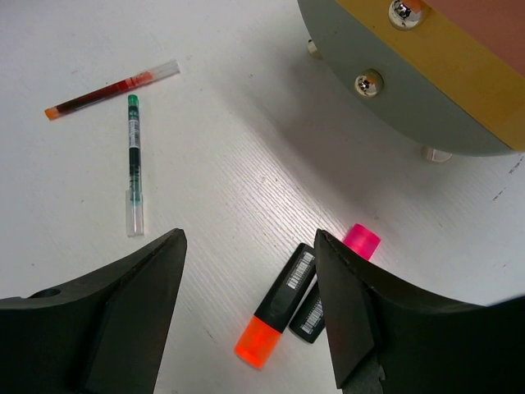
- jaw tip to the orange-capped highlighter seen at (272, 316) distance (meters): 0.132
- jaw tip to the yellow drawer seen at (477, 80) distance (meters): 0.162
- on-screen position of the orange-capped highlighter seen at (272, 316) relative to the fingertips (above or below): below
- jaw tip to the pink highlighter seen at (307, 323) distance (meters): 0.144
